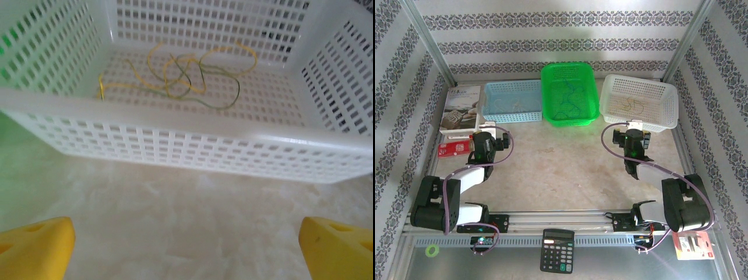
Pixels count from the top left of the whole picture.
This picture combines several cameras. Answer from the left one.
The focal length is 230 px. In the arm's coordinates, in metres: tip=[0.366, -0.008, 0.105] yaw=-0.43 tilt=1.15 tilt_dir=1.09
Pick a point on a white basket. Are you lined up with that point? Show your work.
White basket: pixel (175, 126)
Going straight down, the gripper lands at: (173, 274)
Gap right in the image ~ -0.007 m
Gap up in the image ~ 0.049 m
Image right, in the arm's axes = (cos(yaw), sin(yaw)) = (cos(-0.43), sin(-0.43)) = (0.909, -0.417)
Image up, in the arm's axes = (-sin(yaw), cos(yaw)) = (0.417, 0.909)
Move = gap right * image right + gap up * image up = -0.007 * (0.909, -0.417) + 0.049 * (0.417, 0.909) = (0.014, 0.047) m
Goal = tip + move = (0.366, -0.008) + (0.014, 0.047) = (0.380, 0.039) m
Length of the move = sqrt(0.014**2 + 0.047**2) = 0.049 m
Lined up (within 0.02 m)? 0.049 >= 0.02, so no
